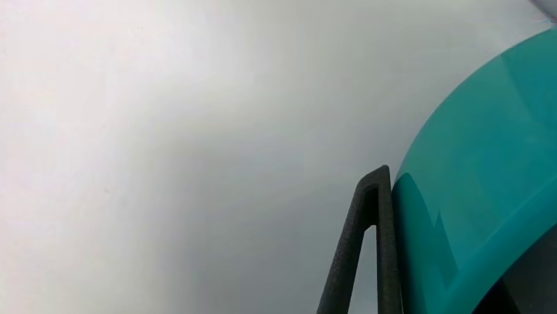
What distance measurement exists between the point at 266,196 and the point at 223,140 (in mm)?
23

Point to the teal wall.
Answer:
(554, 125)

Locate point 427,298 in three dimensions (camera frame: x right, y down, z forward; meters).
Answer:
(0.016, 0.015, 0.052)

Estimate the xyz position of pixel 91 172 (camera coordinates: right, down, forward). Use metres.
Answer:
(-0.057, 0.005, 0.167)

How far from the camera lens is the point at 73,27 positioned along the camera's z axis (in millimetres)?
175

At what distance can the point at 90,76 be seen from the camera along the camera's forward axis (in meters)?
0.172

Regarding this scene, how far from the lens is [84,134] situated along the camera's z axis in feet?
0.555

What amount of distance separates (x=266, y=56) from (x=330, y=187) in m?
0.050

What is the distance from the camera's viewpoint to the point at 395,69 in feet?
0.585

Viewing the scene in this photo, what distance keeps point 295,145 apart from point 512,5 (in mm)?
100

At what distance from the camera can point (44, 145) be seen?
0.551 ft

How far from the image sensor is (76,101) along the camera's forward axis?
171mm

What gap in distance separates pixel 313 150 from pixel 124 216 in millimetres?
63

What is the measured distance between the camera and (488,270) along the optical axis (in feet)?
0.154

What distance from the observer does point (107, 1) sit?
177 mm
